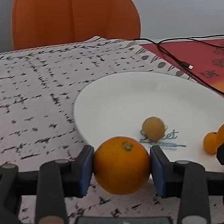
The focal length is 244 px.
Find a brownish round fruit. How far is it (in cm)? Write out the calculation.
Position in the image: (153, 129)
Edges: (145, 119), (162, 137)
Apparent size = sqrt((162 - 145)^2 + (137 - 119)^2) = 25 px
Real size ≈ 2.8 cm
Distance from the camera = focal length * real size / apparent size = 244 * 2.8 / 25 = 27.3 cm
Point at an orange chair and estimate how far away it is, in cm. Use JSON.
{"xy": [73, 9], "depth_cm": 79.0}
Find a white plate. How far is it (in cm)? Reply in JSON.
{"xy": [142, 93], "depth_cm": 34.1}
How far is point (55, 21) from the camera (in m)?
0.731
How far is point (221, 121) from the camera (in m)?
0.296
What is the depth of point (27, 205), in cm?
18.7
